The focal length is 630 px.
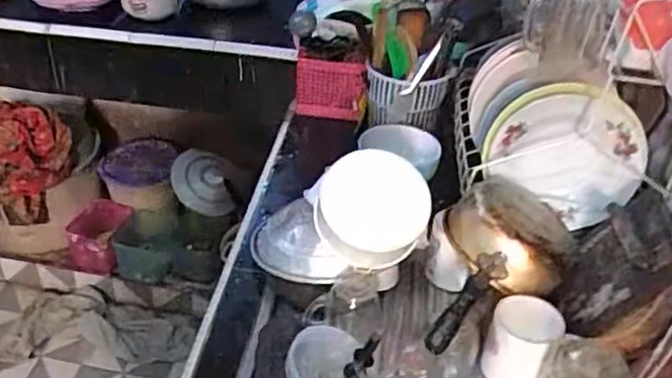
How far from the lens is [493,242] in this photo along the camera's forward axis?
84.7 cm

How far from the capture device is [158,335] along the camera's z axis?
1953 mm

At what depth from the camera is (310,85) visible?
1.366 meters

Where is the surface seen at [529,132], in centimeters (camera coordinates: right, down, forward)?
(29.4, -8.6, 99.5)

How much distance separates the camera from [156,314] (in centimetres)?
200.7

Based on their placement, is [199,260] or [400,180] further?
[199,260]

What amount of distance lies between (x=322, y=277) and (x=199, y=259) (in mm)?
1117

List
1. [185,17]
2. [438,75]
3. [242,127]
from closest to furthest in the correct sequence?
1. [438,75]
2. [185,17]
3. [242,127]

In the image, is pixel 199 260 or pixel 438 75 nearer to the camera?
pixel 438 75

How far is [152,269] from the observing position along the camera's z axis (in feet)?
6.423

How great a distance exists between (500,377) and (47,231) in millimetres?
1616

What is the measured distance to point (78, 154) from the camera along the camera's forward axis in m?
1.911

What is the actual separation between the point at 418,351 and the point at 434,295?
0.781 feet

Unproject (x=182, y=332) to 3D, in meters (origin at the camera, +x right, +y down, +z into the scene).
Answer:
(-0.497, 0.464, 1.983)

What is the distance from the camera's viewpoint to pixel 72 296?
201.8 cm

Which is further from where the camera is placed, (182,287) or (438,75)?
(182,287)

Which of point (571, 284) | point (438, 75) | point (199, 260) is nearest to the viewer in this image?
point (571, 284)

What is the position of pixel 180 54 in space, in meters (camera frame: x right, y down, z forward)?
(-0.382, -0.333, 1.506)

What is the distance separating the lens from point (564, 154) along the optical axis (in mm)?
997

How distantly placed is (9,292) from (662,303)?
6.508 feet

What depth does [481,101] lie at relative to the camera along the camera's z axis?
115.5cm

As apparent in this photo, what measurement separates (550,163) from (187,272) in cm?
127.0

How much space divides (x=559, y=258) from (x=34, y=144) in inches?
63.04
